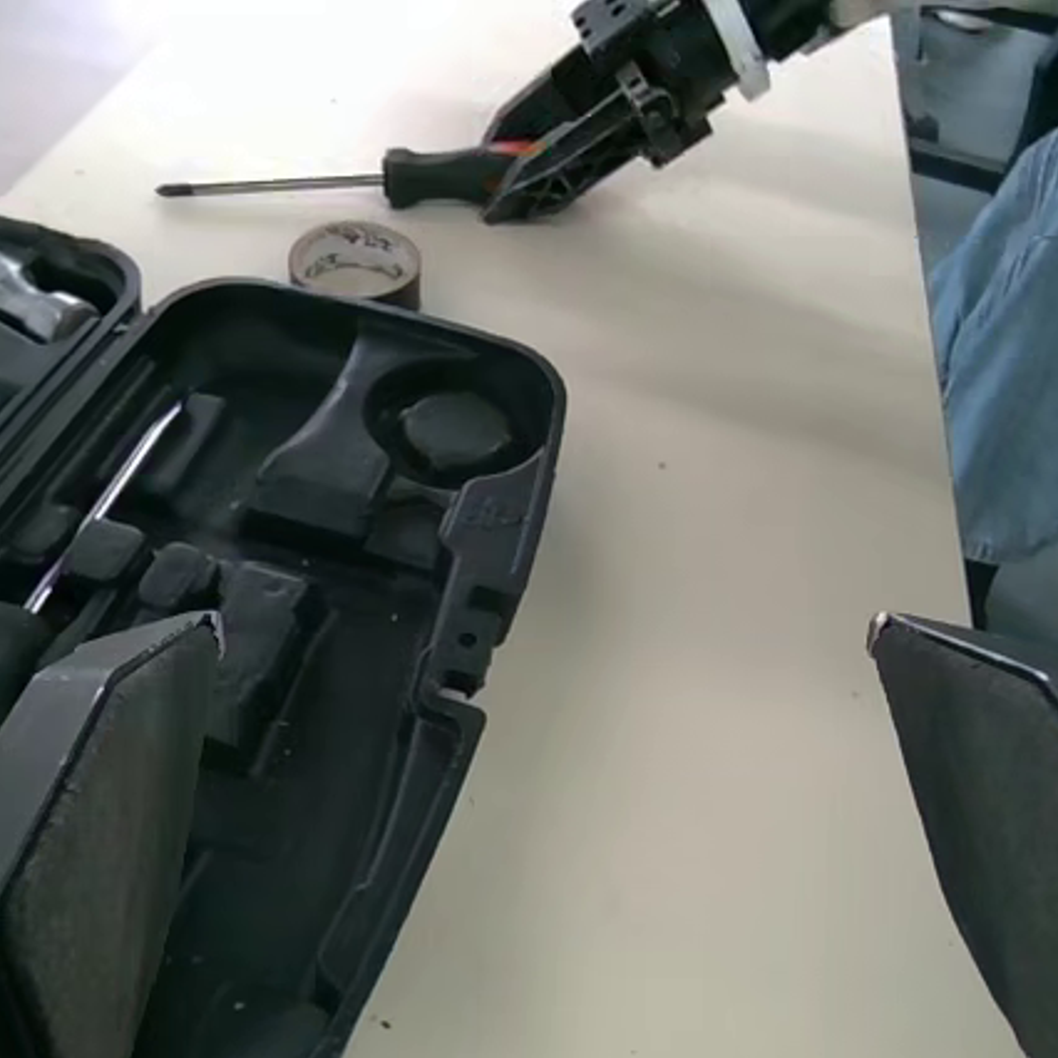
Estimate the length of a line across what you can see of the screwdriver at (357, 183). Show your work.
Physical size: about 14.6 cm
Endpoints: (168, 197), (507, 172)
Apparent size = sqrt((507 - 168)^2 + (197 - 172)^2) = 340 px
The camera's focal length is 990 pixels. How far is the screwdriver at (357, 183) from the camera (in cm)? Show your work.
Distance = focal length * physical size / apparent size = 990 * 14.6 / 340 = 42.5 cm
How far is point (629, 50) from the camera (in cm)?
38.5
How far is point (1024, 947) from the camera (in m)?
0.076
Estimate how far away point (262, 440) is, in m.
0.308
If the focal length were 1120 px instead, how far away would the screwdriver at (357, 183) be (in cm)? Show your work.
Distance = focal length * physical size / apparent size = 1120 * 14.6 / 340 = 48.1 cm
